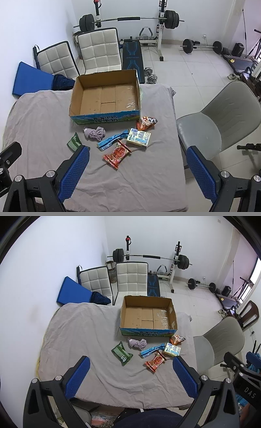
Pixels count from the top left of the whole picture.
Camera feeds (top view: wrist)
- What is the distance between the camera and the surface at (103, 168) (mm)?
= 507
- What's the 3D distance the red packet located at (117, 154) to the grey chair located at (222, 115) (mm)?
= 922
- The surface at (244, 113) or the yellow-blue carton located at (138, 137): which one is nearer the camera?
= yellow-blue carton located at (138, 137)
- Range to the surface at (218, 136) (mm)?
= 874
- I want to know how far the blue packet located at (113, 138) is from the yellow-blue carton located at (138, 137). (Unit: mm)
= 117
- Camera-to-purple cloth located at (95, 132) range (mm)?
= 567
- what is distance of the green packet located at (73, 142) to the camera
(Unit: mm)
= 554
